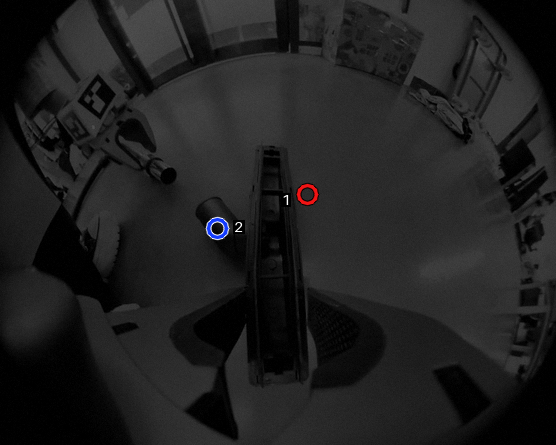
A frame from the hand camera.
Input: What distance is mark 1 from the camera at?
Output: 0.180 metres.
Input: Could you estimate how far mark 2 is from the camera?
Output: 0.139 metres.
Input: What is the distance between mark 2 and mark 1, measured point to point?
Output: 0.125 metres.
